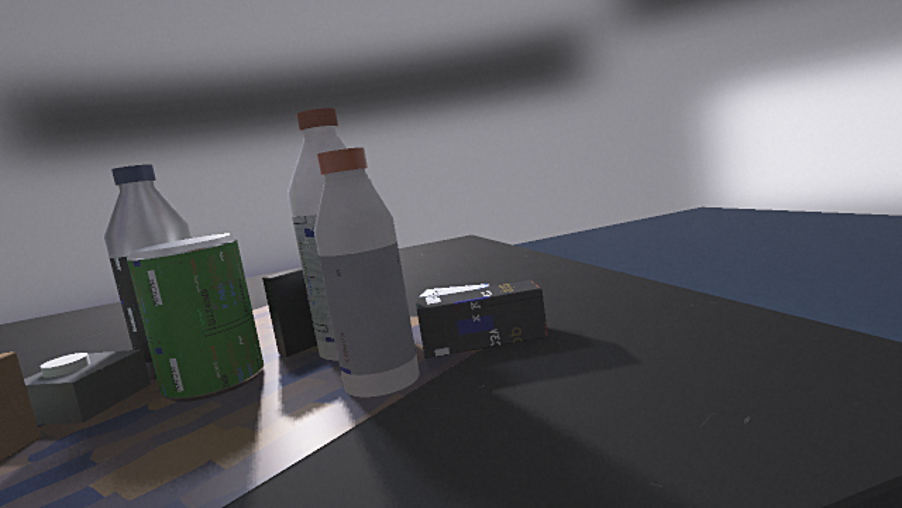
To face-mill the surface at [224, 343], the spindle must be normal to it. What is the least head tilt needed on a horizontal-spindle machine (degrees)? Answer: 0
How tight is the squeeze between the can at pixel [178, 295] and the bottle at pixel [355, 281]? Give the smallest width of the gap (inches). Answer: 3.2
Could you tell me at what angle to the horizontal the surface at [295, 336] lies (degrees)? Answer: 90
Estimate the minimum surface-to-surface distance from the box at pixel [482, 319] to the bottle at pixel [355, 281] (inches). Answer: 0.6
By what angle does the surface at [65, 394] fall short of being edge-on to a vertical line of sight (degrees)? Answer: 0
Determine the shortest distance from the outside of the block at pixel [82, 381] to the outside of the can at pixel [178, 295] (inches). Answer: 1.0
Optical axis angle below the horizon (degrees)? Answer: 9
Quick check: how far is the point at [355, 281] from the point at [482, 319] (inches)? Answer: 4.3
